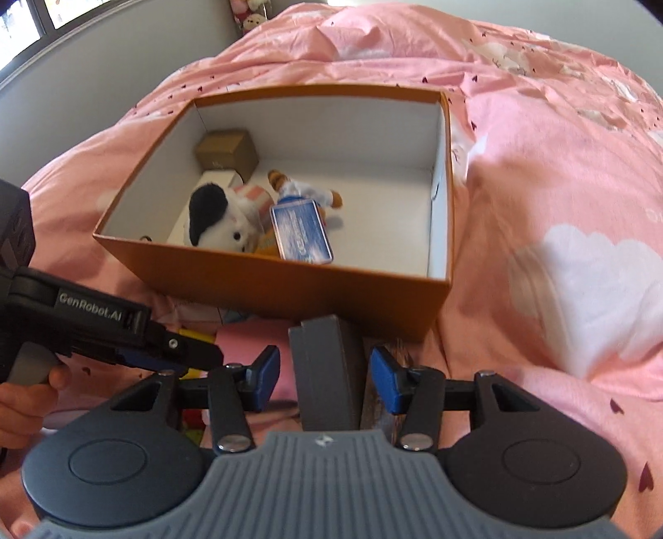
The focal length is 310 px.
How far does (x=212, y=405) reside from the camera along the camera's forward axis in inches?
2.90

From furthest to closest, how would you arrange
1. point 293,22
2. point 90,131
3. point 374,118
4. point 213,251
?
point 90,131, point 293,22, point 374,118, point 213,251

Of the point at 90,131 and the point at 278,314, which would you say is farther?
the point at 90,131

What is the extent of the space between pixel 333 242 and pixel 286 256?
0.090 meters

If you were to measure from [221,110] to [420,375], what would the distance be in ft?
1.222

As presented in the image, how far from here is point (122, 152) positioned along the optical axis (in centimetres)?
33.4

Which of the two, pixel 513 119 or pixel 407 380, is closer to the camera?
pixel 407 380

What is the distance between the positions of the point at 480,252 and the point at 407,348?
104 mm

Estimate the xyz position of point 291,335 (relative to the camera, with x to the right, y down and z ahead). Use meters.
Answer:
(-0.022, 0.035, 0.189)

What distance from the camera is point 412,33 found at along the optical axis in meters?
0.479

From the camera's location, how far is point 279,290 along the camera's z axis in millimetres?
218

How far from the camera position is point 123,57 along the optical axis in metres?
0.987

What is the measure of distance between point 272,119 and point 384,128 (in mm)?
133

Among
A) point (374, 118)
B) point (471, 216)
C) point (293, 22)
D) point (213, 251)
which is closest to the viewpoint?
point (213, 251)

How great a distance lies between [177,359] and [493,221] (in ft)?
0.877

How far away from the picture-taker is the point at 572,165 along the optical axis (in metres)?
0.227

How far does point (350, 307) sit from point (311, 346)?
4.7 centimetres

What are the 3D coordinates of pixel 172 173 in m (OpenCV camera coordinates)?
(-0.183, -0.124, 0.317)

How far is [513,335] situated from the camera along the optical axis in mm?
219

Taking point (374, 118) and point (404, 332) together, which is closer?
point (404, 332)

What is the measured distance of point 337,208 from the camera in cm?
31.3

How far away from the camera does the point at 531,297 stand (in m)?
0.200

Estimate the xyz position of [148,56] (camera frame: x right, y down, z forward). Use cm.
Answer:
(-95.3, -117.8, 111.5)
